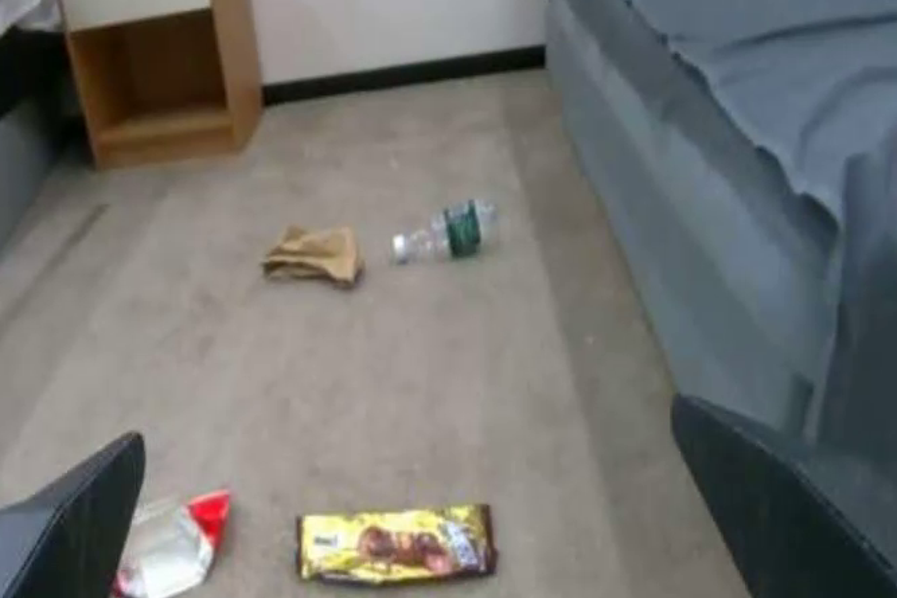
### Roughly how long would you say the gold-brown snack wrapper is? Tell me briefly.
Roughly 202 mm at its longest.

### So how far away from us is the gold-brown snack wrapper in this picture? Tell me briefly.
It's about 685 mm away.

